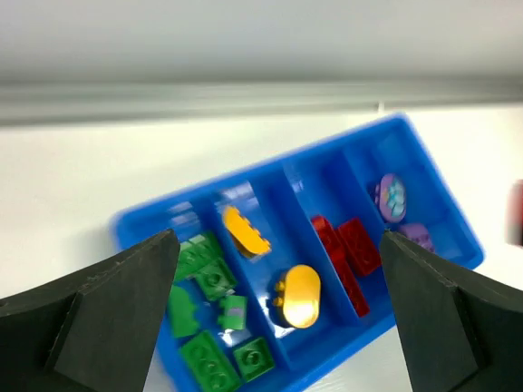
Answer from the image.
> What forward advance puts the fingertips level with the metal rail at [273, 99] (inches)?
~13.5 in
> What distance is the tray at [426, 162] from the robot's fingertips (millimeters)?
~328 mm
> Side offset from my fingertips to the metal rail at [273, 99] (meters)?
0.019 m to the left
